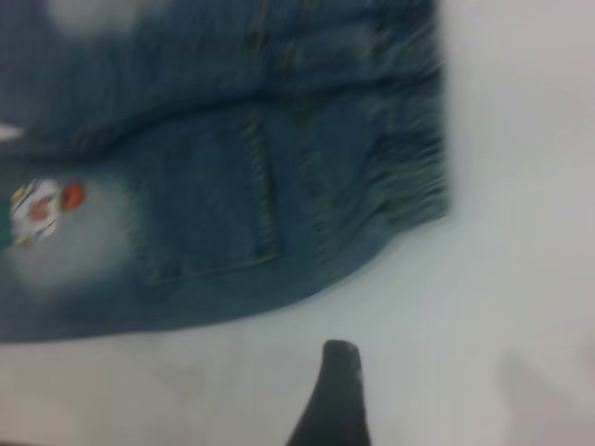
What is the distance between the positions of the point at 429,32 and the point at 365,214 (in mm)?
138

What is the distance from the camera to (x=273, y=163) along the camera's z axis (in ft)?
1.396

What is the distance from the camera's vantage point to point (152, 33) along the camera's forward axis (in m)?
0.485

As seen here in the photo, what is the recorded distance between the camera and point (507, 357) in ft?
1.109

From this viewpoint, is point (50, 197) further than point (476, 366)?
Yes

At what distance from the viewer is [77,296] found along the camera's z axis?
472 millimetres

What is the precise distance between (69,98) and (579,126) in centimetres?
41.3

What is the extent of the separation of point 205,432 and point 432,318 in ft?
0.589

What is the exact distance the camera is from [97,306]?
463 mm

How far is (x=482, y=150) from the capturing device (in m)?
0.372

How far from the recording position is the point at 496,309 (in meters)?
0.346

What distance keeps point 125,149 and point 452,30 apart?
0.908 feet

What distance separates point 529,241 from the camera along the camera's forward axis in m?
0.348

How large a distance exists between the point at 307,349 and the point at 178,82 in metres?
0.240

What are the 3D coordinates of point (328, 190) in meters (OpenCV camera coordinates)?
(0.026, -0.027, 0.403)

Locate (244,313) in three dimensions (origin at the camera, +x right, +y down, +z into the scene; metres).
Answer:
(-0.035, 0.062, 0.410)

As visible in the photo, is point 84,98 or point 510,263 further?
point 84,98

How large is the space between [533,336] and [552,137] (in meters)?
0.124

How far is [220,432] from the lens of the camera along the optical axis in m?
0.399

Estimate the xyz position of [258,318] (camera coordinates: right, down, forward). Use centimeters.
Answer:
(-2.4, 6.5, 40.5)
